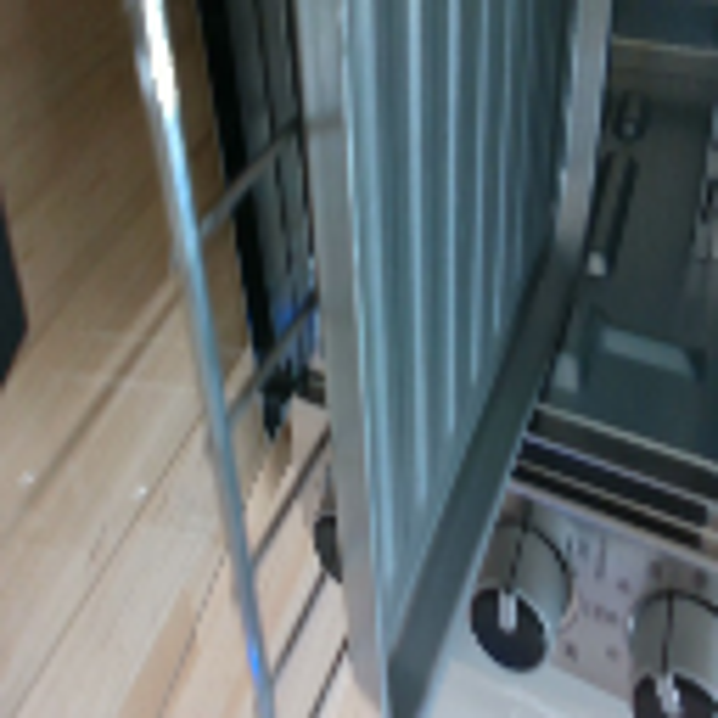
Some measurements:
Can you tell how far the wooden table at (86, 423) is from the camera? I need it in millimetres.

It's roughly 190 mm from the lens.

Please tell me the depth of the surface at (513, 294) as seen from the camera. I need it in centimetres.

That's 23.3 cm.

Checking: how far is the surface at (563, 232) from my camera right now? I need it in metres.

About 0.273 m from the camera.

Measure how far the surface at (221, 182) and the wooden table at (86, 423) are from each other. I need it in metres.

0.068 m or so.

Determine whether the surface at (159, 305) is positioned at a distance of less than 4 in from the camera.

No

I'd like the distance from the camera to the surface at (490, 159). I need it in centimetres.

Estimated at 18.7 cm.

